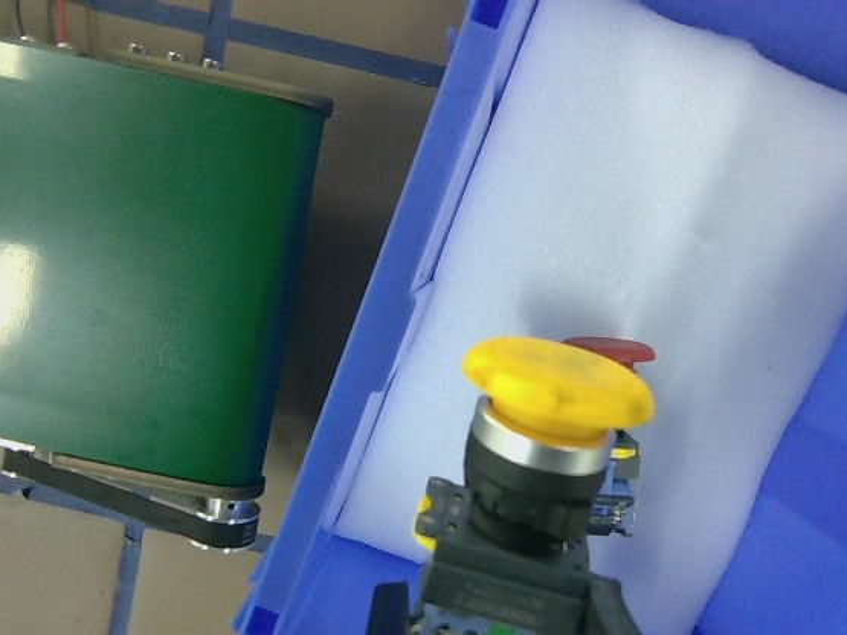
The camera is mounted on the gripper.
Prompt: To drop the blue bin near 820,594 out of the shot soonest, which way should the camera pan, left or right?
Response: left

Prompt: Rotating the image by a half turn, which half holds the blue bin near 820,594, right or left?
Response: left

